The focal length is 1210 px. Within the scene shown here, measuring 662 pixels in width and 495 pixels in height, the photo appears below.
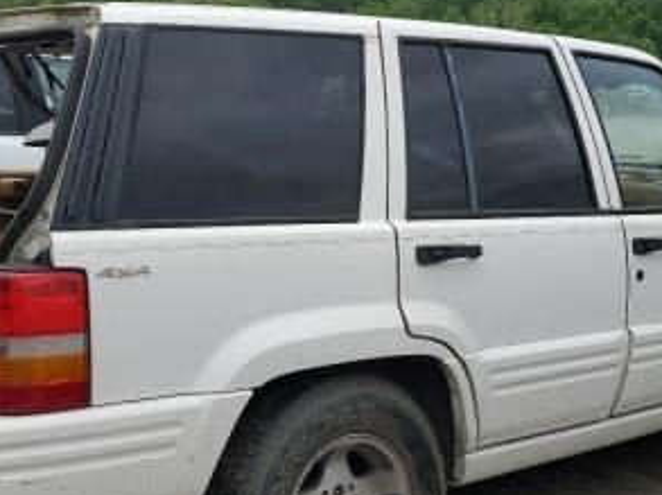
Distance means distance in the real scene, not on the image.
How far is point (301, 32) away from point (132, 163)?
705 mm

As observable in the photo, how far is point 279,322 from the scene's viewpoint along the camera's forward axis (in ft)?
10.3

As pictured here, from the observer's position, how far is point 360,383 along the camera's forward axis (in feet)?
11.2

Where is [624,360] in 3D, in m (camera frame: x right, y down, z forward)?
(0.99, 0.38, 4.14)

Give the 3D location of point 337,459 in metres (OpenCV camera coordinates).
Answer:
(0.02, 0.60, 3.38)

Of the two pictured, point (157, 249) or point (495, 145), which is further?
point (495, 145)

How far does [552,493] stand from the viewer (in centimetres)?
485

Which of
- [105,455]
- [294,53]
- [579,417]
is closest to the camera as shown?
[105,455]

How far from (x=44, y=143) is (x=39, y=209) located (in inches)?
26.3

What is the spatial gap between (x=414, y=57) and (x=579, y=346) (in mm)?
1084

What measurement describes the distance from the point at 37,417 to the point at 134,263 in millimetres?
430

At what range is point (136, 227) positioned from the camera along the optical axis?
2.95 meters

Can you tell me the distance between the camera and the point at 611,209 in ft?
13.6

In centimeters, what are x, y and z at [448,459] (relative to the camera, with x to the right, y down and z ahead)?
(37, 66, 377)

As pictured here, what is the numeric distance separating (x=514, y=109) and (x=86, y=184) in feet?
5.29

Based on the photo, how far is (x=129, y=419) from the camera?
2.90 m

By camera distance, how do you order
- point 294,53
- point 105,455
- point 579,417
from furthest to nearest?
point 579,417, point 294,53, point 105,455

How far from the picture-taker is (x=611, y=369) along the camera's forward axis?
4094 millimetres

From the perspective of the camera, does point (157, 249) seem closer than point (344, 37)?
Yes

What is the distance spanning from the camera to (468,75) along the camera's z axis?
3869mm

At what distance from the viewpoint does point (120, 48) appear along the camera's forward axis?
121 inches

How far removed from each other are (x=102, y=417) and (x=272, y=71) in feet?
3.53

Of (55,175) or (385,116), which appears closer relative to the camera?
(55,175)
